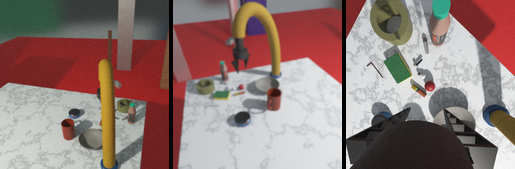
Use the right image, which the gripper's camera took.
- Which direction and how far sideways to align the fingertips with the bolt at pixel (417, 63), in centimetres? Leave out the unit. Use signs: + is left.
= +4.4
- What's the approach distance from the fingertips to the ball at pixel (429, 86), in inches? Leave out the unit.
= 4.4
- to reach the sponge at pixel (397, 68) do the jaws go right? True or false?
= false
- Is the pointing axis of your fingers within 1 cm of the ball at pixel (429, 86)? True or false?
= false
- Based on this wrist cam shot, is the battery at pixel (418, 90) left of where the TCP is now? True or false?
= true
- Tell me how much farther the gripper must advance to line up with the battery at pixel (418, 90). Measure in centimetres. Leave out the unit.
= 13.6
